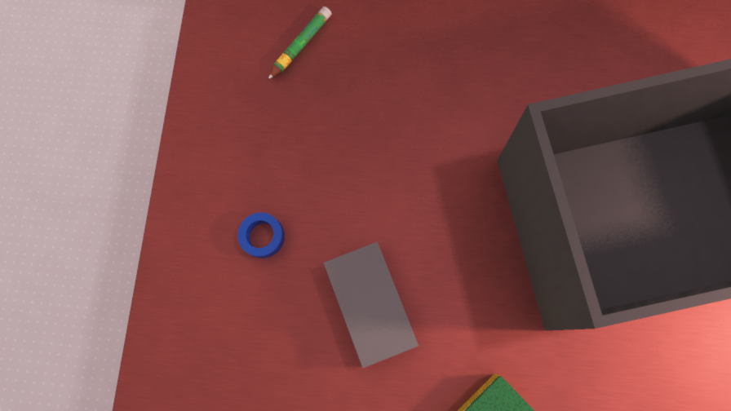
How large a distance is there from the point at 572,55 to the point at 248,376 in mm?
535

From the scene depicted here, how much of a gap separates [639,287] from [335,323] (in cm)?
33.6

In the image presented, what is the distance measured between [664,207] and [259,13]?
539 millimetres

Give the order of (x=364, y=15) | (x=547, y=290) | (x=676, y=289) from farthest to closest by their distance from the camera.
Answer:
(x=364, y=15)
(x=676, y=289)
(x=547, y=290)

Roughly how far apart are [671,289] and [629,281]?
0.146ft

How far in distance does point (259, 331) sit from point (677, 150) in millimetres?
520

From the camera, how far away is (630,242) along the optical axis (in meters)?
0.657

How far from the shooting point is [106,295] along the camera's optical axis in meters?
1.418

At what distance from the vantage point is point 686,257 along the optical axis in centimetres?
65.0

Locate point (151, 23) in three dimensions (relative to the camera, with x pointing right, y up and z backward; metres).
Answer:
(-0.571, 0.486, -1.571)

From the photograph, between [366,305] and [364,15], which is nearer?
[366,305]

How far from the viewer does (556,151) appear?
0.673 meters

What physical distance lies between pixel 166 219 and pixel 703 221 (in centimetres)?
61.5

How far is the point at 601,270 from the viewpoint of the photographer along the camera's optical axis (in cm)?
65.3

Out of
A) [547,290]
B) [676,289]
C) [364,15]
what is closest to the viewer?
[547,290]

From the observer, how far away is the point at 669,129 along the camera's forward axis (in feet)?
2.240

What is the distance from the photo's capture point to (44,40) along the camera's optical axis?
1.578m

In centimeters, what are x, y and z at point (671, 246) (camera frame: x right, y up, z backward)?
(33.9, -4.6, -65.4)

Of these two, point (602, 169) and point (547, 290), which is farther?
point (602, 169)

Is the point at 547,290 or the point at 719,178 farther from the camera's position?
the point at 719,178

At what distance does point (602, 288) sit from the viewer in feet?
2.127

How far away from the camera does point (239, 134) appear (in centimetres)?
71.5

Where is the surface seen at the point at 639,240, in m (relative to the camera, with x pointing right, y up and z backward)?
(0.305, -0.040, -0.657)
